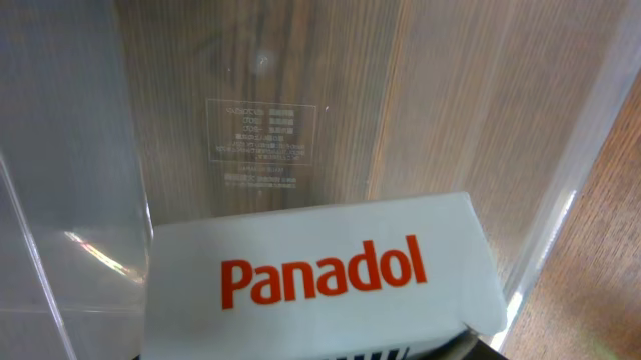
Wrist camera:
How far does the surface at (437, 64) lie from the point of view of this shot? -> 14.7 cm
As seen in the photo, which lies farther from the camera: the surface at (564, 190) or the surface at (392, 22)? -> the surface at (564, 190)
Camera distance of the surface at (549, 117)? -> 16.1 cm
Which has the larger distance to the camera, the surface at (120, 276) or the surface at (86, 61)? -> the surface at (120, 276)
